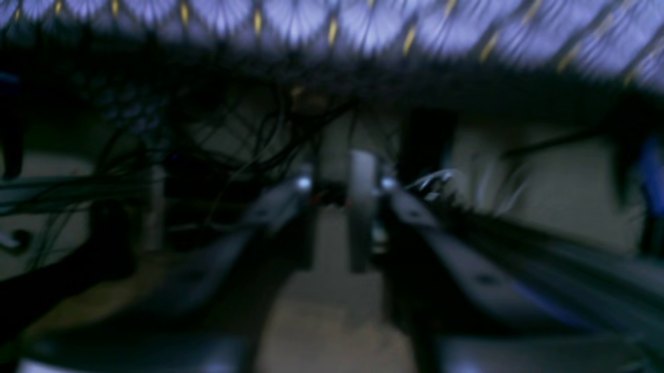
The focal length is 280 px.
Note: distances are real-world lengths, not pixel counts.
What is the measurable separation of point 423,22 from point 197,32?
12.0 centimetres

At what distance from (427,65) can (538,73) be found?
58 millimetres

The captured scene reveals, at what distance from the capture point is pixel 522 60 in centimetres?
14.3

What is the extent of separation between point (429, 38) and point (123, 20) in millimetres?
165

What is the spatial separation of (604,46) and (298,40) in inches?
6.12

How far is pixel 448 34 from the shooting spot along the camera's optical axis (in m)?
0.14

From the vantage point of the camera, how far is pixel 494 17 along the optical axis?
0.14m

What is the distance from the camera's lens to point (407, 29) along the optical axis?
0.14 metres

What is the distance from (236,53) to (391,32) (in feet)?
0.28

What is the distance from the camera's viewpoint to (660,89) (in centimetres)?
14.6

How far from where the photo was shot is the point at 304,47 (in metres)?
0.15

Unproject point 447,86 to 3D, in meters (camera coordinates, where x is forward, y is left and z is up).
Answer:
(0.167, -0.065, 0.061)

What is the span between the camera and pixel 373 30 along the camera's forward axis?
145 millimetres

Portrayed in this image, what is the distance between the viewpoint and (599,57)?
0.460ft

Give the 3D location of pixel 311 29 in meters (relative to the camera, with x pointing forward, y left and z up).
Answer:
(0.147, 0.014, 0.083)

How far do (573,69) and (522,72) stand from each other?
0.080 feet

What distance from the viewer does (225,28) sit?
0.491 ft

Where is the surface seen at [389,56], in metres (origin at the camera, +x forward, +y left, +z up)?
(0.148, -0.027, 0.070)
